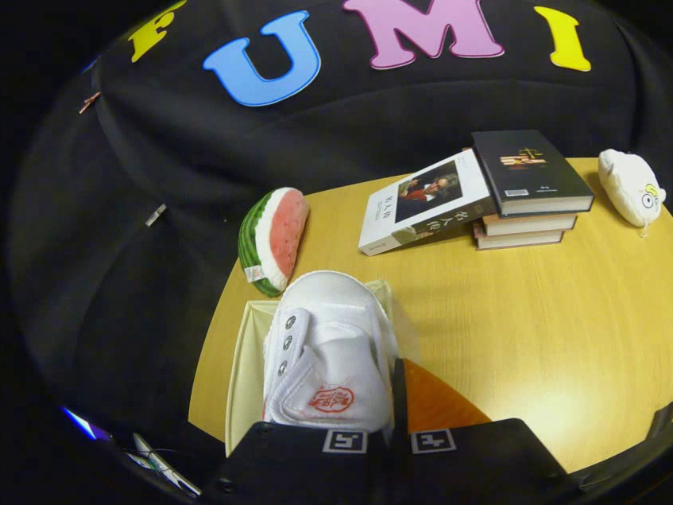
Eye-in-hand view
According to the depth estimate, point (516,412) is 219 mm from the camera.
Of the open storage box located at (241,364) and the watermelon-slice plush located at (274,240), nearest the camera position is the open storage box.
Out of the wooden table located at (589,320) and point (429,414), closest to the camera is point (429,414).
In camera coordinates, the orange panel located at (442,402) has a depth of 85 mm.
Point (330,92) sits 548 mm from the camera.
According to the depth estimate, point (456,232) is 458 mm from the camera.
